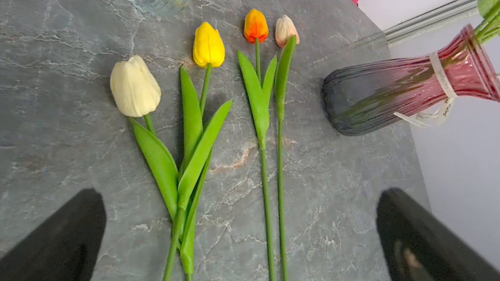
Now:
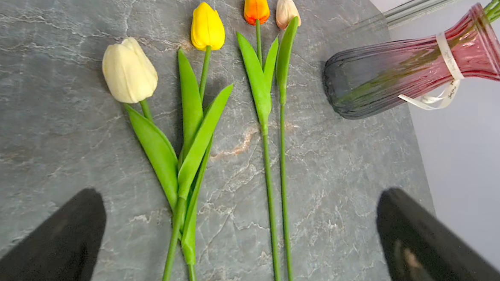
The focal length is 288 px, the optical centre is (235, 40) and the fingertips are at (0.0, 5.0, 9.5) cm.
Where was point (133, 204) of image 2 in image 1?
[135, 213]
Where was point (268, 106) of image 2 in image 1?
[266, 122]
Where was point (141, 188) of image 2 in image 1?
[143, 198]
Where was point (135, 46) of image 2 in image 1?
[141, 63]
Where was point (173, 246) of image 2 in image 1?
[172, 255]
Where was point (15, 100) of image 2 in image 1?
[30, 112]
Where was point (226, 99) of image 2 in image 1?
[225, 114]
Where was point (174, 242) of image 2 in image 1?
[173, 251]
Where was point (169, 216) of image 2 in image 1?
[169, 226]
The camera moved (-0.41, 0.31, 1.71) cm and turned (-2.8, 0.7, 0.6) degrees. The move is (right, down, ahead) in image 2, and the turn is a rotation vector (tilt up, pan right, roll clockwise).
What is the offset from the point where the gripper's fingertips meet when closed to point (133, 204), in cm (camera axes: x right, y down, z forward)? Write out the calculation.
In image 1: (135, 213)
Lens distortion: small
Without the rotation = (135, 213) rotated by (2.8, -0.7, -0.6) degrees = (136, 196)
Disparity in y = 196 - 204 = -8 px, too small to triangulate
Depth by eye ≈ 20.7 cm
Right of the camera ≈ -7.4 cm
Down from the camera ≈ 11.1 cm
From the fingertips = (right, down, depth) - fingertips = (-7.4, 11.1, 20.7) - (0.0, 5.0, 9.5) = (-7.4, 6.1, 11.2) cm
Between the fingers? no
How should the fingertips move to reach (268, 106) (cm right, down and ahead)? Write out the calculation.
In image 1: (266, 122)
Lens distortion: small
Without the rotation = (266, 122) rotated by (2.8, -0.7, -0.6) degrees = (263, 107)
Disparity in x = 263 - 268 = -5 px, too small to triangulate
Depth by eye ≈ 32.3 cm
Right of the camera ≈ 3.7 cm
Down from the camera ≈ 6.9 cm
From the fingertips = (right, down, depth) - fingertips = (3.7, 6.9, 32.3) - (0.0, 5.0, 9.5) = (3.7, 1.9, 22.8) cm
Between the fingers? no
